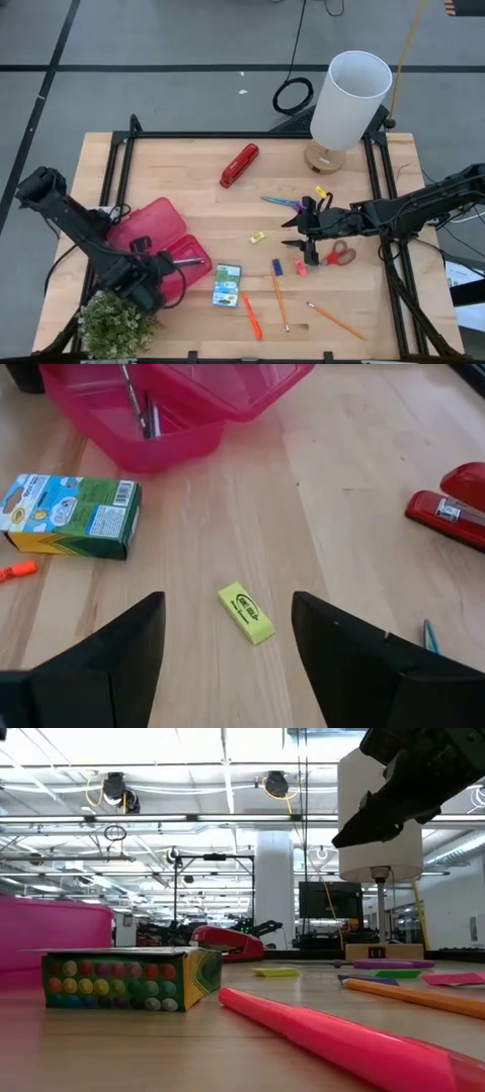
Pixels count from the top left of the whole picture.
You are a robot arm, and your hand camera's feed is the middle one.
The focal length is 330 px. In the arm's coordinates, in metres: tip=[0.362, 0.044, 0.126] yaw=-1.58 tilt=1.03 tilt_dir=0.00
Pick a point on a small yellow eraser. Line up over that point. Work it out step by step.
Small yellow eraser: at (245, 612)
Where the gripper would land: (214, 703)
Error right in the image ≈ 0.025 m
Error up in the image ≈ 0.063 m
Image right, in the arm's axes = (cos(yaw), sin(yaw)) = (cos(-1.58), sin(-1.58)) = (-0.009, -1.000)
Image up, in the arm's axes = (-sin(yaw), cos(yaw)) = (1.000, -0.009)
Move = error right * image right + error up * image up = 0.025 * (-0.009, -1.000) + 0.063 * (1.000, -0.009) = (0.063, -0.026) m
Goal = tip + move = (0.362, 0.044) + (0.063, -0.026) = (0.425, 0.018) m
Distance to move = sqrt(0.063^2 + (-0.026)^2) = 0.068 m
Lined up before the move (within 0.02 m)? 0.068 >= 0.02, so no
